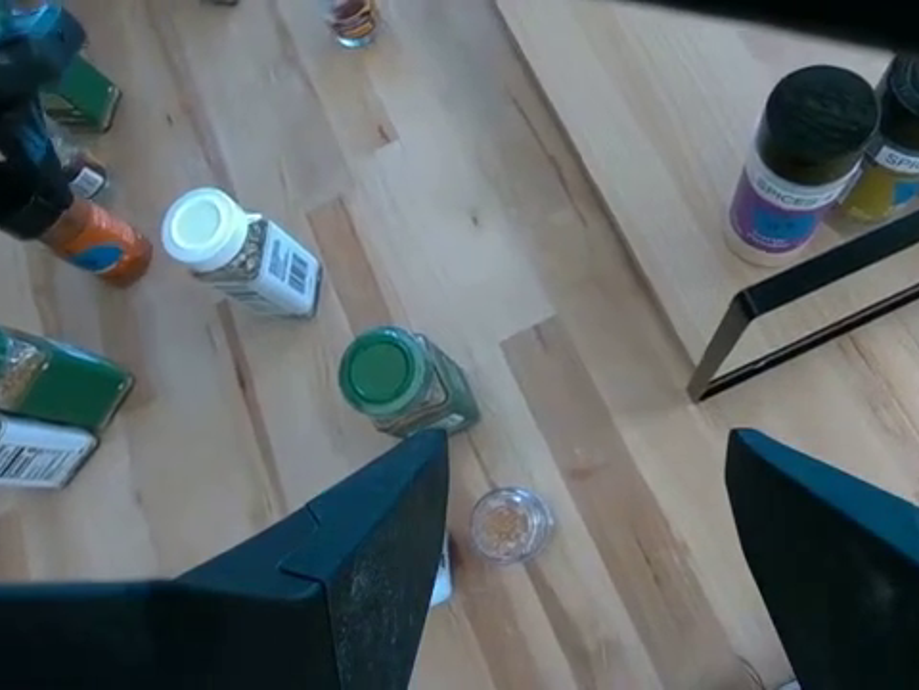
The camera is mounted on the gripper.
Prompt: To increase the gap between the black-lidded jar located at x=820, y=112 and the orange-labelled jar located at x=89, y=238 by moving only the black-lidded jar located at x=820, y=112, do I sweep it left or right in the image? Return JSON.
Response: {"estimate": "right"}

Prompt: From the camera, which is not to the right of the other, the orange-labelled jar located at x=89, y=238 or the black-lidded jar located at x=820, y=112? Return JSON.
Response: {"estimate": "the orange-labelled jar"}

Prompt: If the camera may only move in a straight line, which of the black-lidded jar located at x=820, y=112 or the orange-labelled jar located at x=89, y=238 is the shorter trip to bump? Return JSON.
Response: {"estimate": "the black-lidded jar"}

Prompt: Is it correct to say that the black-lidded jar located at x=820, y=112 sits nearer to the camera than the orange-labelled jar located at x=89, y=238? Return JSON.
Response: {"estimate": "yes"}

